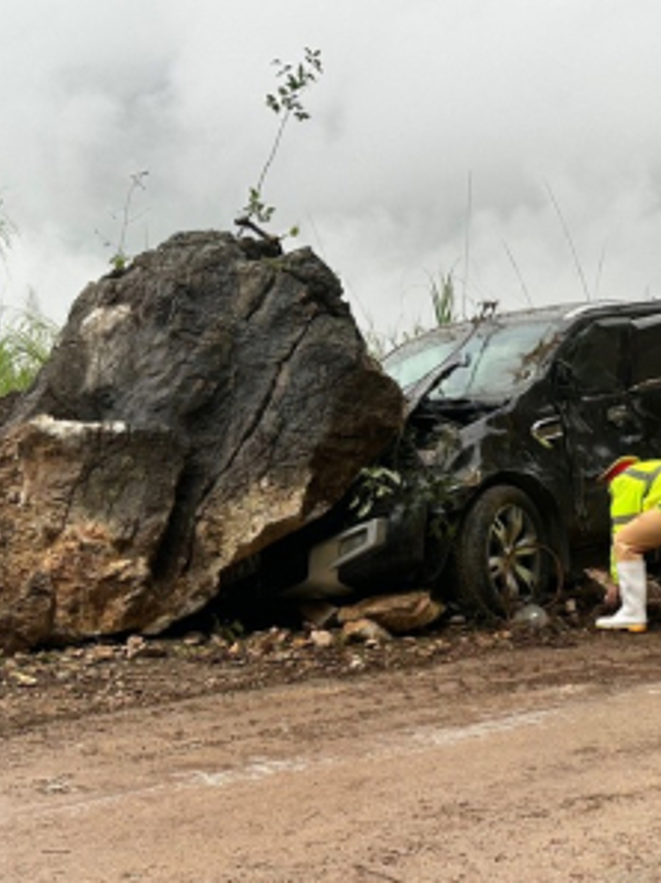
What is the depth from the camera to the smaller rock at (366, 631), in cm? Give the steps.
Edges: (340, 634), (391, 634)
Real size across the view ≈ 26.2 cm
Size in pixels = 391 - 340 = 51 px
Focal length ≈ 1480 px
Depth = focal length × real size / size in pixels = 1480 × 26.2 / 51 = 760.3 cm
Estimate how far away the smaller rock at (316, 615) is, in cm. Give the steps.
Edges: (297, 608), (340, 608)
Real size across the view ≈ 23.0 cm
Size in pixels = 340 - 297 = 43 px
Depth = focal length × real size / size in pixels = 1480 × 23.0 / 43 = 791.6 cm
